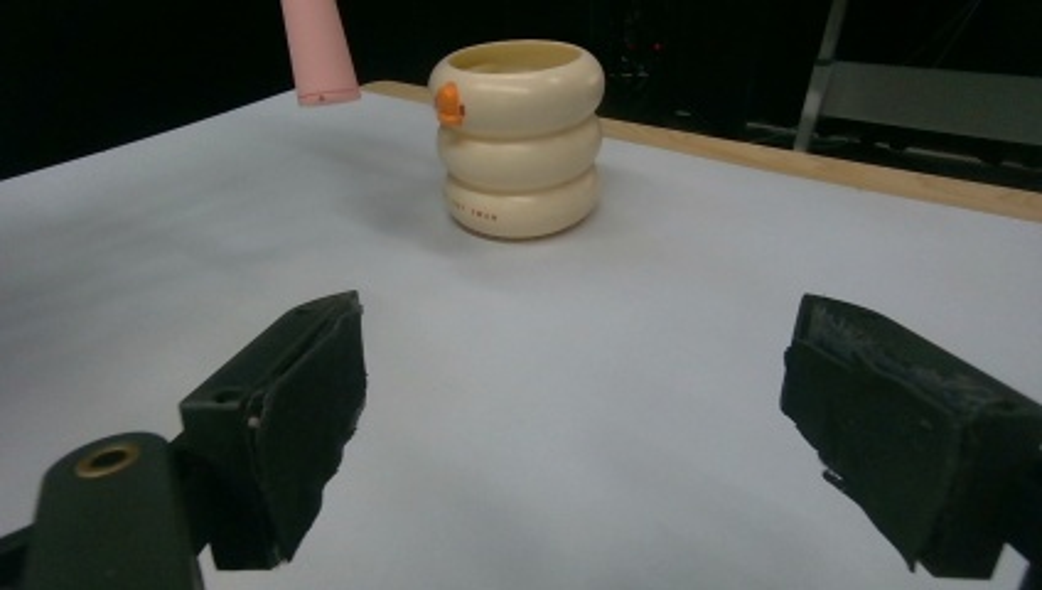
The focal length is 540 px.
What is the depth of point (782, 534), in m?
0.175
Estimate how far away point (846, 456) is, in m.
0.078
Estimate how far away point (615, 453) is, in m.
0.204
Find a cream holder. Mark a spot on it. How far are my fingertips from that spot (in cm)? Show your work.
Where the fingertips would meet: pixel (562, 325), depth ≈ 11.2 cm
Cream holder: pixel (519, 89), depth ≈ 27.5 cm
Forward = object depth − fingertip depth = 27.5 − 11.2 = 16.3 cm
Right of the fingertips ≈ -0.9 cm
Down from the fingertips ≈ -11.2 cm
Distance = √(forward² + right² + down²) = √(16.3² + (-0.9)² + (-11.2)²) = 19.8 cm
